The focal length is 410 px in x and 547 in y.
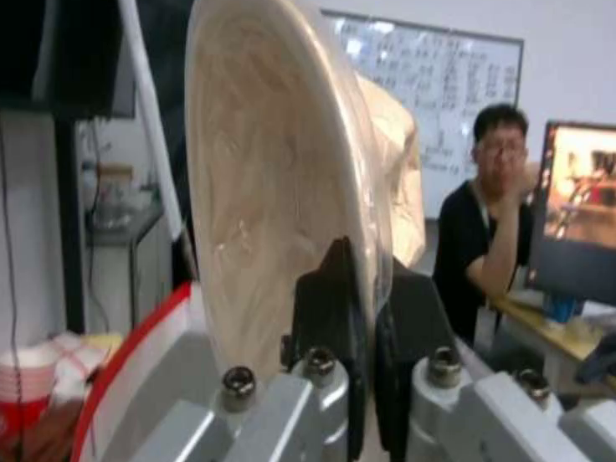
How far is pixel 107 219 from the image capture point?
1.590 metres

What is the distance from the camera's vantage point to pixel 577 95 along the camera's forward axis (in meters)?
2.537

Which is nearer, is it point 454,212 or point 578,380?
point 578,380

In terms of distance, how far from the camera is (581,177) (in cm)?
108.6

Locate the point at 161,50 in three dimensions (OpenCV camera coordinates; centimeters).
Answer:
(-37.7, -34.7, 106.0)

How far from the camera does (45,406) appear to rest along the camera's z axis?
2.872ft

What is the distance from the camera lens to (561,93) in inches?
99.33

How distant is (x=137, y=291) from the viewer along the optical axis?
5.429ft

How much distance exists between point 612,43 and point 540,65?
0.503 m

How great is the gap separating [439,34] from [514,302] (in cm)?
142.4

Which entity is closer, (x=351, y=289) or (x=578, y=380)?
(x=351, y=289)

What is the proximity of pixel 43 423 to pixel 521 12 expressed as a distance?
275.7cm

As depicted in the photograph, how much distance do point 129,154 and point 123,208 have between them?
2.516 ft

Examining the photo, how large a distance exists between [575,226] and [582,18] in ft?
6.403

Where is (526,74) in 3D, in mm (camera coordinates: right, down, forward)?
(1364, -733, 2483)

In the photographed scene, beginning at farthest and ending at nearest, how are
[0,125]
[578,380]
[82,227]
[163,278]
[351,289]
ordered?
1. [163,278]
2. [82,227]
3. [578,380]
4. [0,125]
5. [351,289]

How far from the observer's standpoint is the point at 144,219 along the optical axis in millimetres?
1813

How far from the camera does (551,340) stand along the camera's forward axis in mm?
1118

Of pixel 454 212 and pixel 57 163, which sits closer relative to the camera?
pixel 57 163

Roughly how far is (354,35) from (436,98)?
0.562 metres

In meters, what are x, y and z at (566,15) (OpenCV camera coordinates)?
(1.599, -1.002, 2.462)

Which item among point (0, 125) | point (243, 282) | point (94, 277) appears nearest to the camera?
point (243, 282)

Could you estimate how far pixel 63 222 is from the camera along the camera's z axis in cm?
110.8
